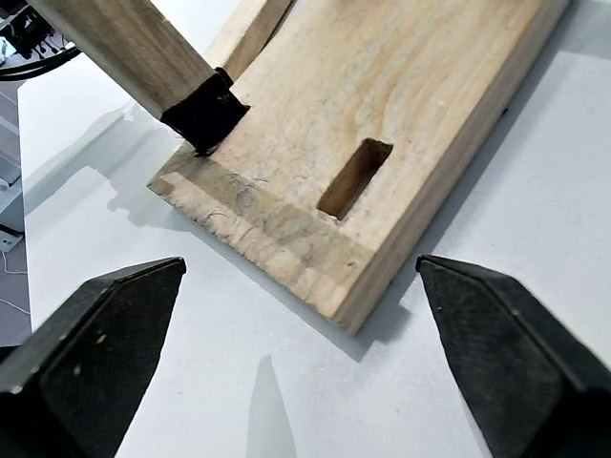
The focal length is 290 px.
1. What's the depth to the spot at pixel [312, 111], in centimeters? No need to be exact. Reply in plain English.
In this image, the depth of the spot at pixel [312, 111] is roughly 14cm.
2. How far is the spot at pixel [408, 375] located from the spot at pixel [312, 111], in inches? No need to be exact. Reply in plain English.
Straight-line distance, the spot at pixel [408, 375] to the spot at pixel [312, 111]: 5in.
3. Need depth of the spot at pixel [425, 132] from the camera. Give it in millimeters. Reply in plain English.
Measured from the camera, the spot at pixel [425, 132] is 110mm away.
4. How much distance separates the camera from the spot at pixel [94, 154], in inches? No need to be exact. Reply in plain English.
The range from the camera to the spot at pixel [94, 154] is 11in.
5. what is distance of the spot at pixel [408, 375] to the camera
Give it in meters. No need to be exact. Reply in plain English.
Along the camera's viewing axis, the spot at pixel [408, 375] is 0.10m out.
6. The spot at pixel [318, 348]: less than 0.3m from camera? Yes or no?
Yes.
